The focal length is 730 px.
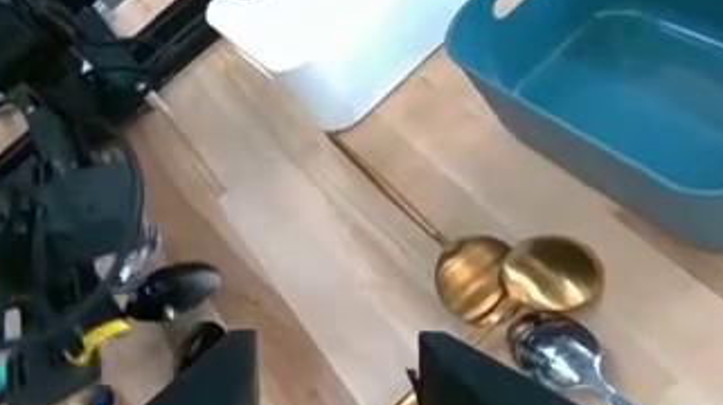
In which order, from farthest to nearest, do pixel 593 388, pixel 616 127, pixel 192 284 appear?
1. pixel 192 284
2. pixel 616 127
3. pixel 593 388

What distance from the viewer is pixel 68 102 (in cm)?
64.5

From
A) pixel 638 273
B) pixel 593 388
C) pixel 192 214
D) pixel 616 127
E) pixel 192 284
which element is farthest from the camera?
pixel 192 214

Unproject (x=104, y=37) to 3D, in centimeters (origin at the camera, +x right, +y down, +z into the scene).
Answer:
(-25.5, -16.5, 70.7)

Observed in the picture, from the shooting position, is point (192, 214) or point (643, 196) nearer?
point (643, 196)

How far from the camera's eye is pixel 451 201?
48.0cm

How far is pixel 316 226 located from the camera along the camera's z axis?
513 millimetres

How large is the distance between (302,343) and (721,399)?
23.1 centimetres

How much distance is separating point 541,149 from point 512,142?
1.28 inches

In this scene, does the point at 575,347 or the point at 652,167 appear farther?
the point at 652,167

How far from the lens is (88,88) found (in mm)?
658

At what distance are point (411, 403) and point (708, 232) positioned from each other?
0.175 meters

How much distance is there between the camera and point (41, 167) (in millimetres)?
644

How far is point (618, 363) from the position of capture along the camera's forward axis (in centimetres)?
38.3

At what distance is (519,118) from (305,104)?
0.166 meters

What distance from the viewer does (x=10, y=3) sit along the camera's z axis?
1.831 feet

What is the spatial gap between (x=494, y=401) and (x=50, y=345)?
13.76 inches

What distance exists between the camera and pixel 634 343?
1.266 ft

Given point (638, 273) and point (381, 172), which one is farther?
point (381, 172)

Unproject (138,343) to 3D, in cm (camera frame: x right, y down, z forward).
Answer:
(-16.4, 10.3, 51.7)

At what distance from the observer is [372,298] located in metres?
0.461

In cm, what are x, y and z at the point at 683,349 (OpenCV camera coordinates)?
(15.7, 7.3, 37.5)

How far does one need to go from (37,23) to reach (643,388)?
1.698 ft
